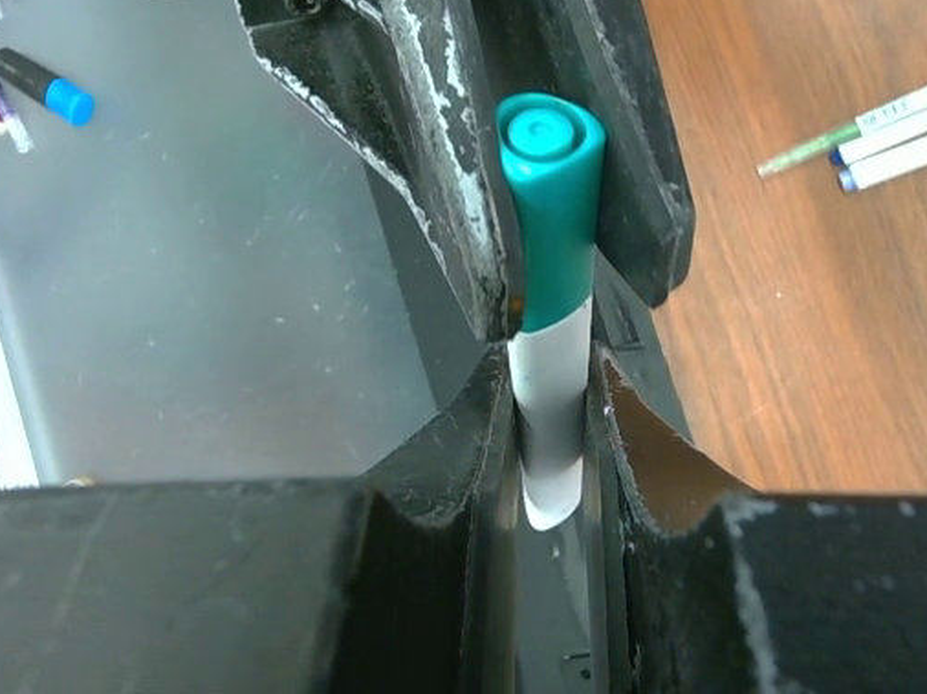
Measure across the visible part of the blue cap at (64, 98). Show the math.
True size ≈ 3.7 cm
Endpoints: (49, 88), (90, 115)
Apparent size = √((90 − 49)² + (115 − 88)²) = 49 px
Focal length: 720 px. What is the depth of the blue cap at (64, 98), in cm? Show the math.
Depth = focal length × true size ÷ apparent size = 720 × 3.7 ÷ 49 = 54.4 cm
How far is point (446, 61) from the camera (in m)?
0.070
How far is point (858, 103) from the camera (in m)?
0.363
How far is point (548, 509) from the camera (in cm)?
13.8
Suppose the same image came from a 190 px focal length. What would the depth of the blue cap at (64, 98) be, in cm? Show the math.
Depth = focal length × true size ÷ apparent size = 190 × 3.7 ÷ 49 = 14.3 cm
